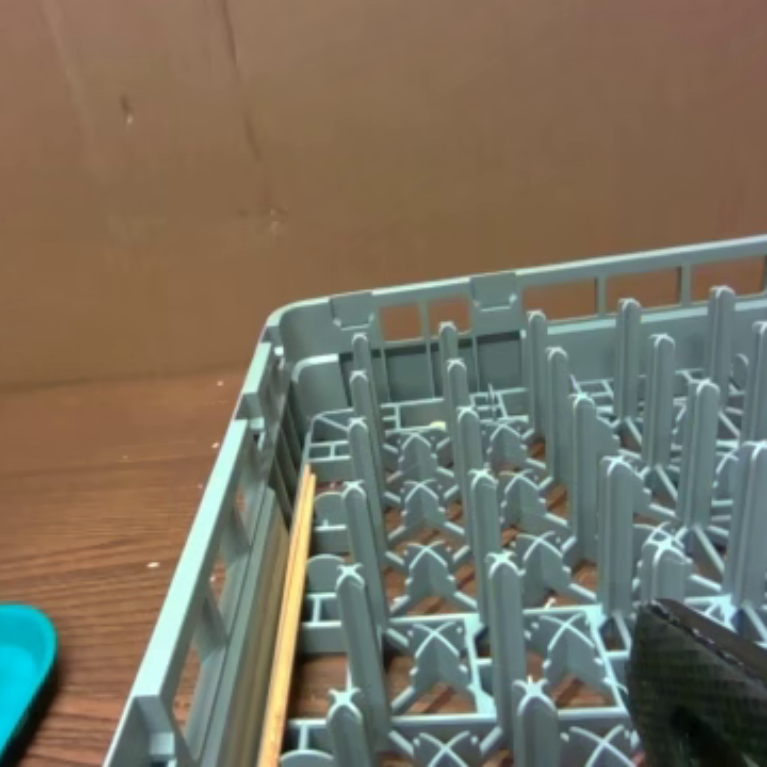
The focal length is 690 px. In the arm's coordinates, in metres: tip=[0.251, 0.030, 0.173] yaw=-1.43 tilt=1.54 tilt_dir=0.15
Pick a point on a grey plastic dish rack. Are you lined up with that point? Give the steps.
Grey plastic dish rack: at (629, 480)
Spot straight below the gripper: below the picture
Gap right in the picture ≈ 0.118 m
Gap up in the picture ≈ 0.171 m
Picture right, in the arm's axes = (cos(yaw), sin(yaw)) = (cos(-1.43), sin(-1.43)) = (0.140, -0.990)
Picture up, in the arm's axes = (-sin(yaw), cos(yaw)) = (0.990, 0.140)
Move = gap right · picture right + gap up · picture up = 0.118 · (0.140, -0.990) + 0.171 · (0.990, 0.140) = (0.186, -0.093) m
Target = tip + move = (0.251, 0.030) + (0.186, -0.093) = (0.437, -0.063) m
Distance to move = √(0.186² + (-0.093)²) = 0.208 m
Lined up (within 0.02 m)? 0.208 ≥ 0.02, so no
